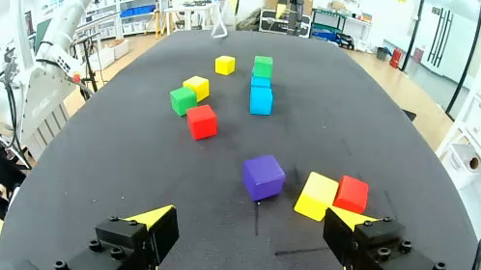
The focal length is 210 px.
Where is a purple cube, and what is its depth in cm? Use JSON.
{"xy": [265, 175], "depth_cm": 18.0}
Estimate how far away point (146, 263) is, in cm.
6.1
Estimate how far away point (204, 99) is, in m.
0.322
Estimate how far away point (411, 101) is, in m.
2.302
